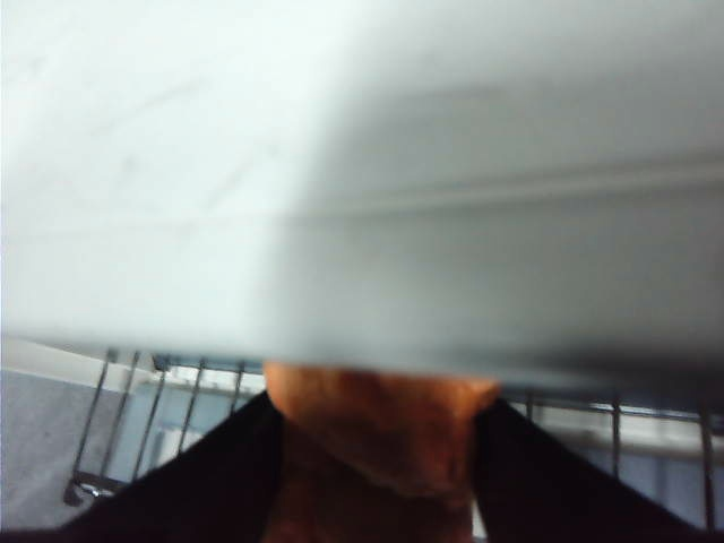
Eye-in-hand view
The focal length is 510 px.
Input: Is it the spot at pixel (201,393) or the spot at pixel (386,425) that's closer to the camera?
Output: The spot at pixel (386,425).
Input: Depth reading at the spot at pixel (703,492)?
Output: 7.1 in.
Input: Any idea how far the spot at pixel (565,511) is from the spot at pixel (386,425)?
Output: 1.2 in.
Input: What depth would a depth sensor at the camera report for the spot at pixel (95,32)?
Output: 3.4 in.
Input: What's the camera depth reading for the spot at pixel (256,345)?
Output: 3.4 in.
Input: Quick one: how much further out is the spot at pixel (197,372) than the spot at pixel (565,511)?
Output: 8.0 in.
